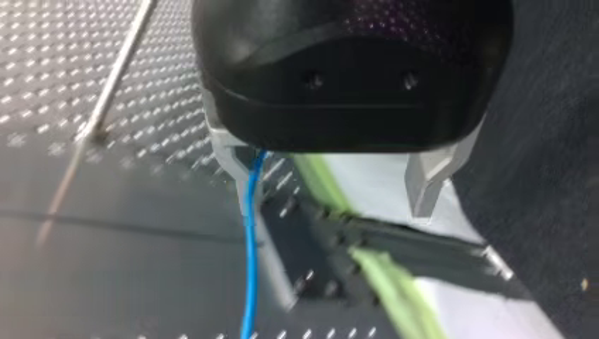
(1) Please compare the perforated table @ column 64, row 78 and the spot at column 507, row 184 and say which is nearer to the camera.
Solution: the perforated table @ column 64, row 78
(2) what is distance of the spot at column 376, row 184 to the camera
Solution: 51.7 cm
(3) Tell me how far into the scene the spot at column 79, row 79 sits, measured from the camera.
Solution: 31.4 cm
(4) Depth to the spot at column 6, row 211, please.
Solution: 19.9 cm
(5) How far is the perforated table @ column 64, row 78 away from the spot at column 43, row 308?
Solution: 19.1 cm
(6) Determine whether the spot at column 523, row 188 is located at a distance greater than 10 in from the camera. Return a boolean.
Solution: true
